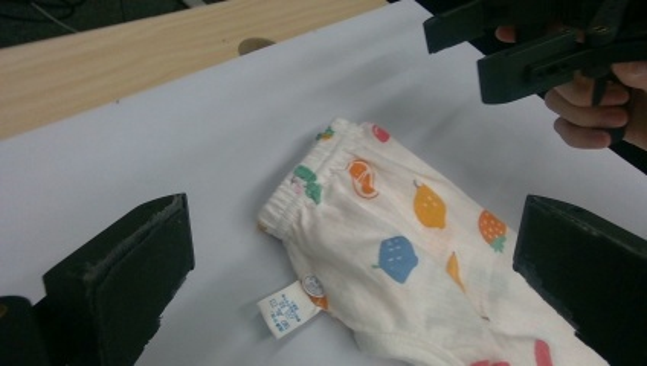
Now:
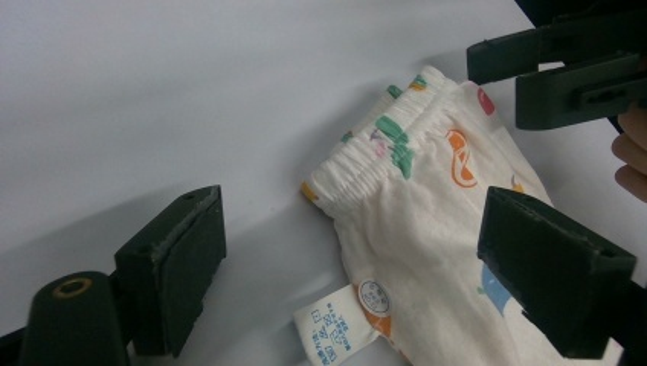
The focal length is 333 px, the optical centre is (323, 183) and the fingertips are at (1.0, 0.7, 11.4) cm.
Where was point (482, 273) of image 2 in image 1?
[380, 255]
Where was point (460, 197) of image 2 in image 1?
[358, 208]
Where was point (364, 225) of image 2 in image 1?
[297, 239]
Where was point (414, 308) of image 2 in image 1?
[338, 287]
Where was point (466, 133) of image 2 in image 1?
[367, 160]
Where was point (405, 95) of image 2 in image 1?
[317, 145]
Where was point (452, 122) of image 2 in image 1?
[353, 156]
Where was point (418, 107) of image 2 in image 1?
[326, 152]
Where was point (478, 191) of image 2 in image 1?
[381, 199]
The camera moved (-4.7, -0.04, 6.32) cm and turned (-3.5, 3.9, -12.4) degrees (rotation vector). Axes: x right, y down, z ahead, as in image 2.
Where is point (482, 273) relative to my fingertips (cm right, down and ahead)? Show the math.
Same point in image 1: (380, 255)
Lens distortion: small
Corrected for the turn = (380, 255) rotated by (3.5, -3.9, 12.4) degrees = (342, 242)
Shift in x = 342 − 482 = -140 px
Pixels from centre = 342 − 323 = 19 px
Depth = (focal length × move right − pixels from centre × move ahead) ÷ shift = (333 × (-4.7) − 19 × 6.32) ÷ (-140) = (-1565.1 − 120.08) ÷ (-140) = -1685.18 ÷ (-140) = 12.0 cm
Right of the camera = (x − centre x) × depth ÷ focal length = (482 − 323) × 12.0 ÷ 333 = 5.7 cm
Down from the camera = (y − centre y) × depth ÷ focal length = (273 − 183) × 12.0 ÷ 333 = 3.2 cm
Offset = (right, down, depth) − fingertips = (5.7, 3.2, 12.0) − (1.0, 0.7, 11.4) = (4.7, 2.5, 0.6) cm
If I closed now, would that point be between the fingertips? no
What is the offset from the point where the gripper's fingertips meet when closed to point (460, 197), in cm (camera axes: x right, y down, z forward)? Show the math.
Same point in image 1: (358, 208)
Lens distortion: small
Corrected for the turn = (358, 208) rotated by (3.5, -3.9, 12.4) degrees = (331, 192)
Shift in x = 331 − 460 = -129 px
Pixels from centre = 331 − 323 = 8 px
Depth = (focal length × move right − pixels from centre × move ahead) ÷ shift = (333 × (-4.7) − 8 × 6.32) ÷ (-129) = (-1565.1 − 50.56) ÷ (-129) = -1615.66 ÷ (-129) = 12.5 cm
Right of the camera = (x − centre x) × depth ÷ focal length = (460 − 323) × 12.5 ÷ 333 = 5.1 cm
Down from the camera = (y − centre y) × depth ÷ focal length = (197 − 183) × 12.5 ÷ 333 = 0.5 cm
Offset = (right, down, depth) − fingertips = (5.1, 0.5, 12.5) − (1.0, 0.7, 11.4) = (4.1, -0.2, 1.1) cm
If I closed now, would that point be between the fingertips? maybe
